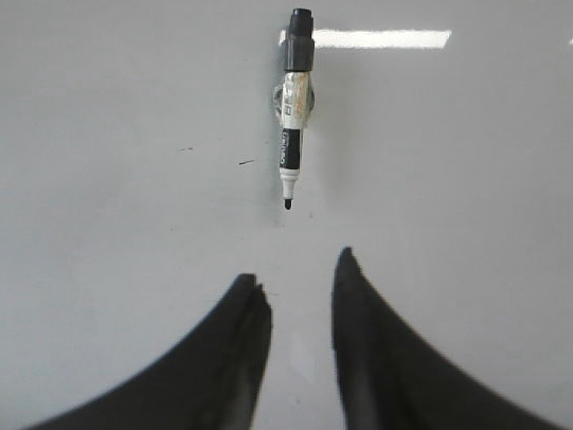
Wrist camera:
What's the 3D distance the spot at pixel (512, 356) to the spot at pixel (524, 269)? approx. 7.8 centimeters
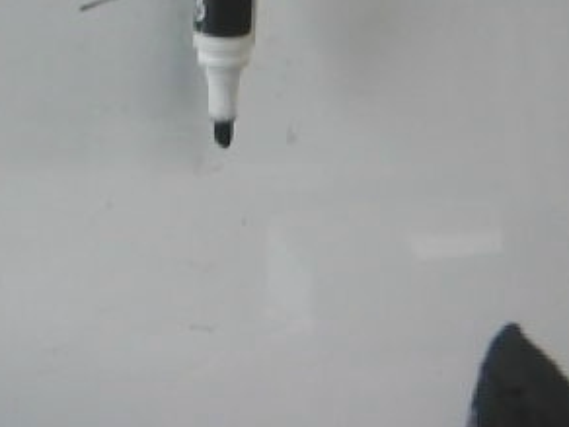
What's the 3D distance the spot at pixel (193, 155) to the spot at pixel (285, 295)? approx. 5.6 centimeters
